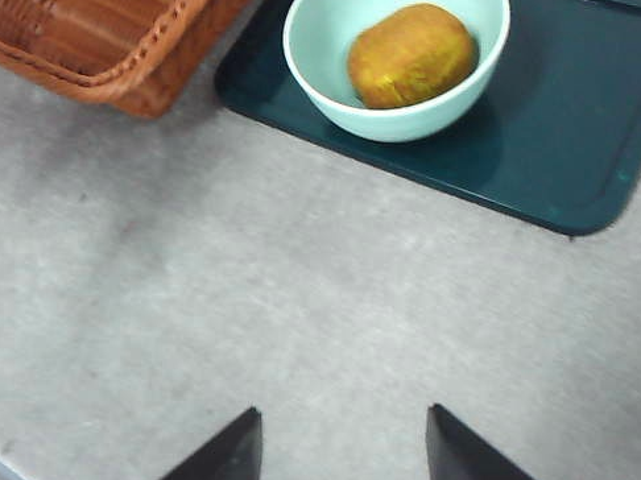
where is the bowl at [340, 1] relative to the dark tray at [549, 152] in camera left/right, up/down, forward/back terms?
1. right 4.6 inches, then up 3.7 inches, then forward 0.8 inches
2. left 4.6 inches, then down 3.7 inches, then forward 0.8 inches
3. left 4.6 inches, then up 3.7 inches, then forward 0.8 inches
4. right 4.6 inches, then down 3.7 inches, then forward 0.8 inches
Answer: 3.
Image-space vertical direction of the wicker basket at [115, 37] relative to the dark tray at [549, 152]: up or down?
1. up
2. down
Answer: 1.
Across the image, toward the dark tray at [549, 152], which way does the wicker basket at [115, 37] need to go? Left or right?
1. right
2. left
Answer: 1.
